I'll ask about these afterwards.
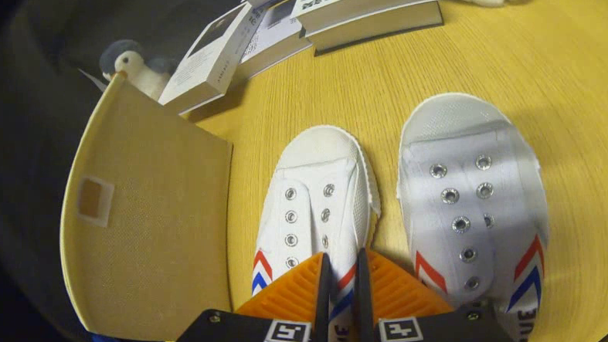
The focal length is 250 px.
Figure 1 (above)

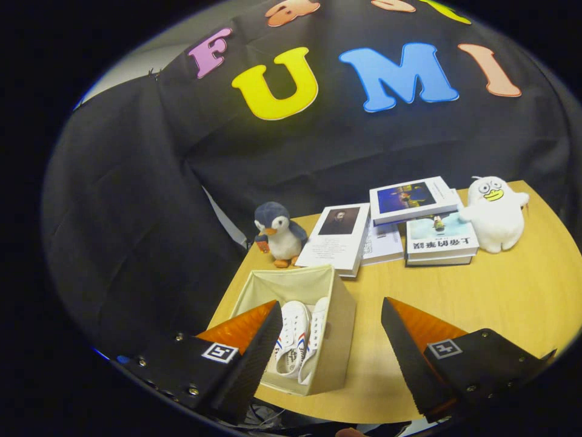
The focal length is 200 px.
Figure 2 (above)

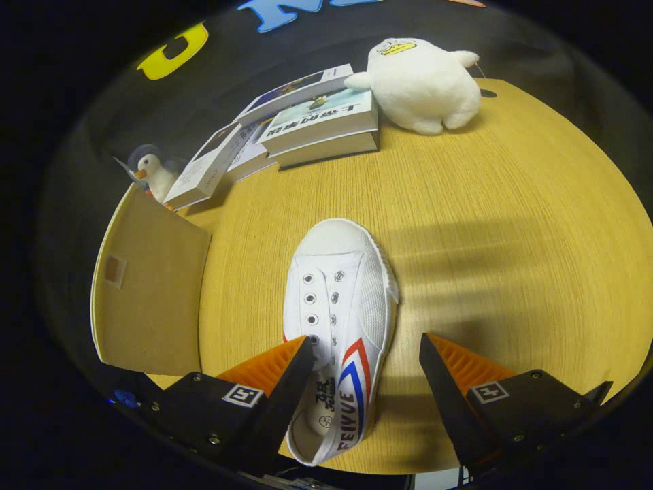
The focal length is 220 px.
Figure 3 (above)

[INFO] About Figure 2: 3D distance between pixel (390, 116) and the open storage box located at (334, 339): 0.763 m
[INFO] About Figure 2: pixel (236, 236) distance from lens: 1.247 m
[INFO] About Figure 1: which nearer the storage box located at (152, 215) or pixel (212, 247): the storage box located at (152, 215)
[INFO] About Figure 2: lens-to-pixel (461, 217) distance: 0.346 m
